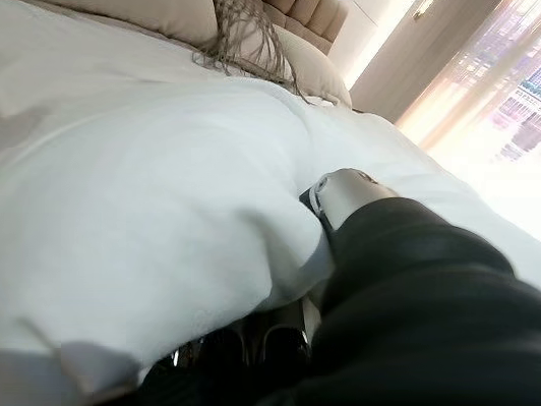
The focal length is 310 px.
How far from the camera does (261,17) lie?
1.143 m

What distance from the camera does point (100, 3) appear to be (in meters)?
0.702

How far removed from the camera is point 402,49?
8.369 ft

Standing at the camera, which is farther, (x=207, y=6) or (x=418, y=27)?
(x=418, y=27)

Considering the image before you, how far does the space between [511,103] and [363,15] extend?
132.8cm

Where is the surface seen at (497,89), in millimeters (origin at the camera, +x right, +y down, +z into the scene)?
(1713, -863, 2458)

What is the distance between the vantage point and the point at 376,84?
279.2cm

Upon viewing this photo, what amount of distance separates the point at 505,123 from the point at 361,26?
1364mm

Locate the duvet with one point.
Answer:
[134,206]

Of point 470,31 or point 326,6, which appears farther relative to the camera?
point 470,31

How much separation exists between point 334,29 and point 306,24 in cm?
27.4

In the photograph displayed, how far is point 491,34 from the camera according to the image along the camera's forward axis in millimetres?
2383

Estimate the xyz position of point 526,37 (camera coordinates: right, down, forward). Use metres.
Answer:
(1.769, -1.151, 2.247)

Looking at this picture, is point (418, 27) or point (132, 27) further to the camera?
point (418, 27)

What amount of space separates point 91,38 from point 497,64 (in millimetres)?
2810

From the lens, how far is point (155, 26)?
0.835m

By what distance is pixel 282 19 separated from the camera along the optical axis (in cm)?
156.2

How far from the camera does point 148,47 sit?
0.755 metres
